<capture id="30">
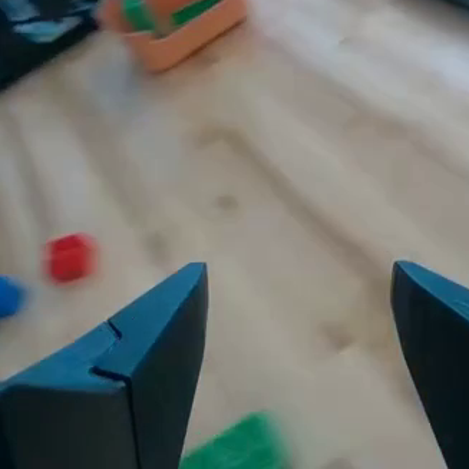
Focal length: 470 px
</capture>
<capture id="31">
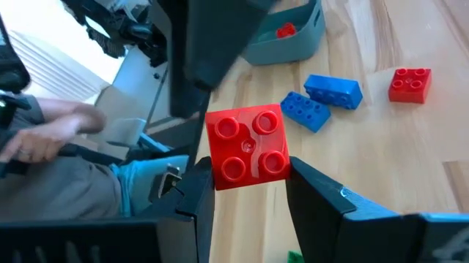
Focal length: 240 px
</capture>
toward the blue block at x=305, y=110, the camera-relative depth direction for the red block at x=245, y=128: farther
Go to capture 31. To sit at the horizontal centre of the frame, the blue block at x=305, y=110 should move left.
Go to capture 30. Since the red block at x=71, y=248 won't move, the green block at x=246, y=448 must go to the left in the image to meet it.
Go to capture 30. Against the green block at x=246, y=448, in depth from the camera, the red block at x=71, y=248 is farther.
